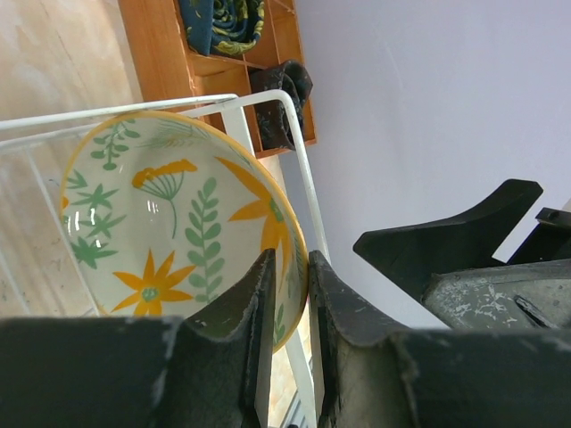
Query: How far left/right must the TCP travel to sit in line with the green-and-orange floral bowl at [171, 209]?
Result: 2.4 inches left.
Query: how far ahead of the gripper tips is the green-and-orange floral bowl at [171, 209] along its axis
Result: ~1.4 inches.
